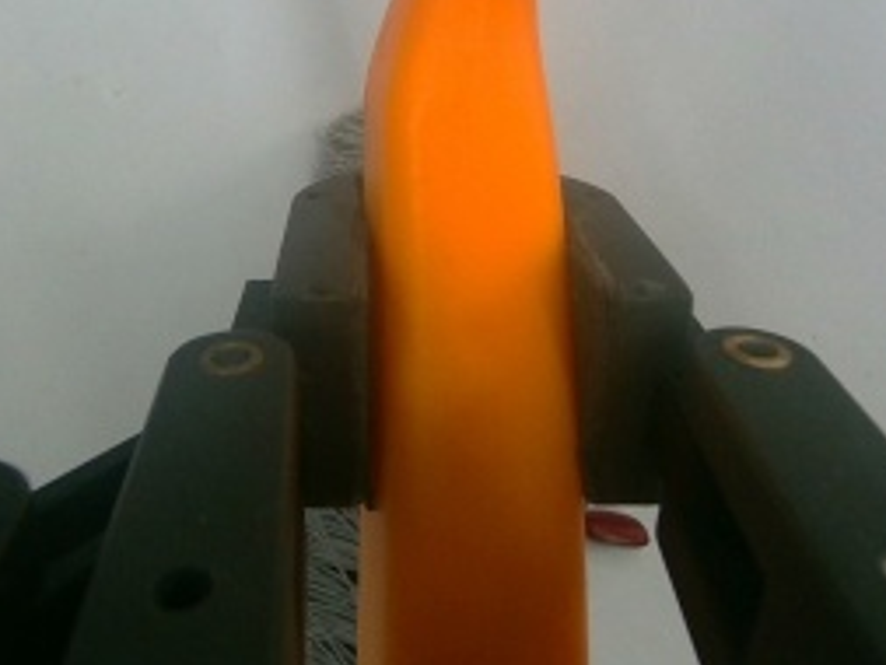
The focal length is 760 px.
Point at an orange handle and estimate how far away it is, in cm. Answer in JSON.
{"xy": [471, 530], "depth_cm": 8.0}
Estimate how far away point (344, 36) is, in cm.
16.4
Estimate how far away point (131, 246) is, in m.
0.152
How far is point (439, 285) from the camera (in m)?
0.084
